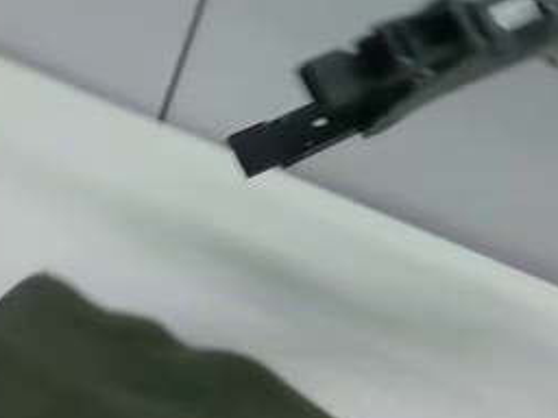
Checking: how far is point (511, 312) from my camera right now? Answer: 759 mm
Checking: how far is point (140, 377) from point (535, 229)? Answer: 375 mm
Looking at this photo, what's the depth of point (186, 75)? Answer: 853 mm
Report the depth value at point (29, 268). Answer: 589 mm
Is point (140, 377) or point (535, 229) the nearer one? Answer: point (140, 377)
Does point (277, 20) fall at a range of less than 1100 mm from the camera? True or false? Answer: true
